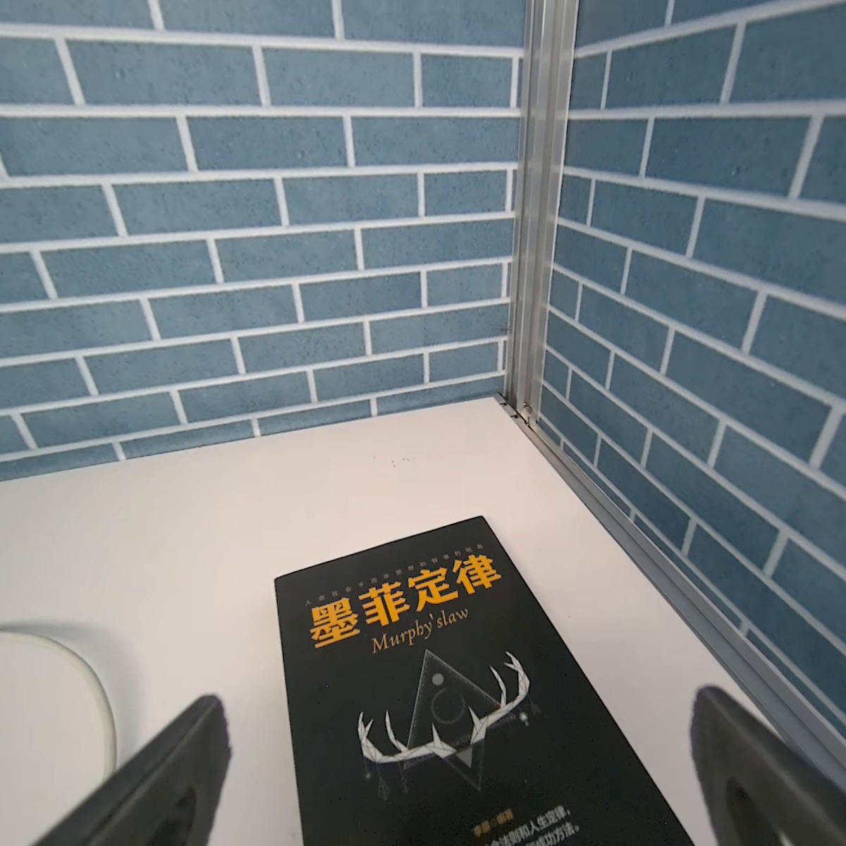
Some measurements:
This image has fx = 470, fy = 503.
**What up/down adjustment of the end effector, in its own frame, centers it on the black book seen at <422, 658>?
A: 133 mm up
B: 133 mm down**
B

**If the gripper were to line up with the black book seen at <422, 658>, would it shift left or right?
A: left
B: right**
A

